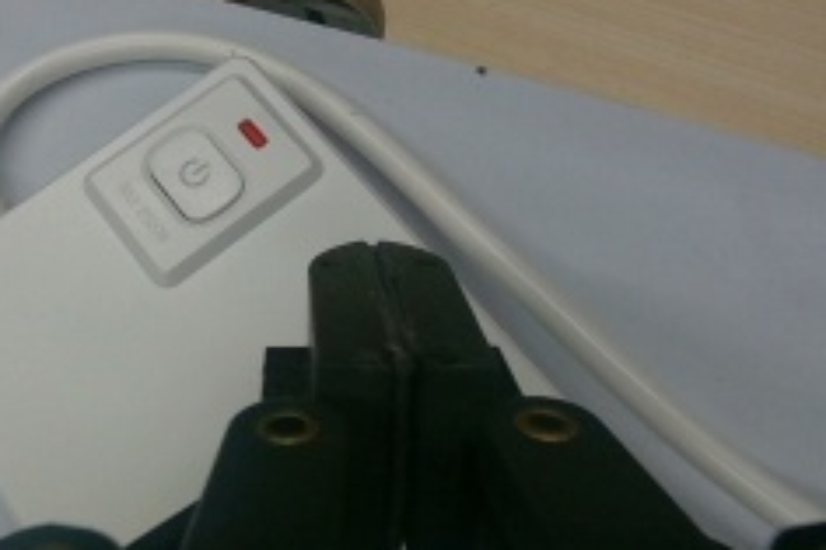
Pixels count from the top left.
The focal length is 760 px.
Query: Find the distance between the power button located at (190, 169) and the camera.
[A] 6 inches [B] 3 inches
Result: A
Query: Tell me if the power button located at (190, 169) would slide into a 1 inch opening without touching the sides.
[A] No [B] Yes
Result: B
